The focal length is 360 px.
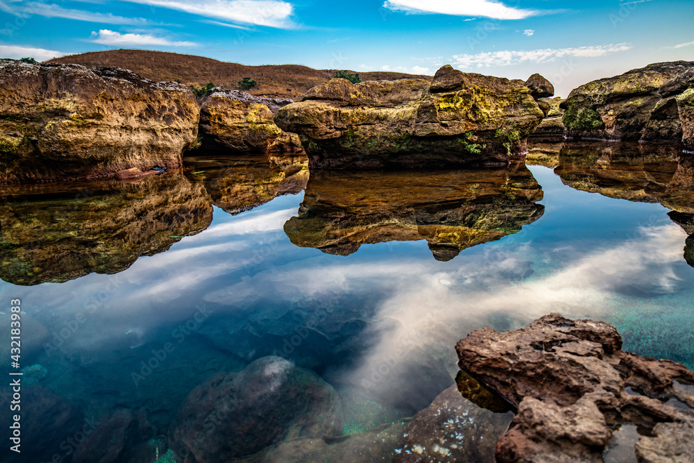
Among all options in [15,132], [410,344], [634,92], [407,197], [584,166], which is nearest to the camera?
[410,344]

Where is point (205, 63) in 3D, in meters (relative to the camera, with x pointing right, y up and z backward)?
(-27.19, 32.33, -69.56)

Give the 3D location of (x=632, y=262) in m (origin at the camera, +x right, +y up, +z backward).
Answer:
(2.65, -0.28, -3.36)

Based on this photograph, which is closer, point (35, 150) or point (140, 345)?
point (140, 345)

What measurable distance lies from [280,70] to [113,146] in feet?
244

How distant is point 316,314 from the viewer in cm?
272

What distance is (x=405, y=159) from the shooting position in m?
9.83

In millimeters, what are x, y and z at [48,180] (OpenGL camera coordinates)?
(-7344, 1245, -8883)

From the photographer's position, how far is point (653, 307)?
2557mm

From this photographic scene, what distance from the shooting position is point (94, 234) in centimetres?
469

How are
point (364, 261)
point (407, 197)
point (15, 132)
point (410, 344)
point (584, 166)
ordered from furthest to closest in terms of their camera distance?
point (584, 166)
point (15, 132)
point (407, 197)
point (364, 261)
point (410, 344)

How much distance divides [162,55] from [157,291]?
81.9 metres

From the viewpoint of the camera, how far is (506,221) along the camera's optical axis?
471 centimetres

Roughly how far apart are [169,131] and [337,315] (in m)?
10.8

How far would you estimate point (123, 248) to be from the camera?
14.0 feet

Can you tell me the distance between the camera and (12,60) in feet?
27.3

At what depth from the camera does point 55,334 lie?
2.57 meters

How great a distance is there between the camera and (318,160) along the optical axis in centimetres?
1091

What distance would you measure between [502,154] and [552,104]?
20.6m

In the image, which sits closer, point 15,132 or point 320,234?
point 320,234

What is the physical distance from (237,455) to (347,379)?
2.29ft

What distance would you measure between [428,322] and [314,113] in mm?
7826

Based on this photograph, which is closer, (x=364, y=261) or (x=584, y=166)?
(x=364, y=261)
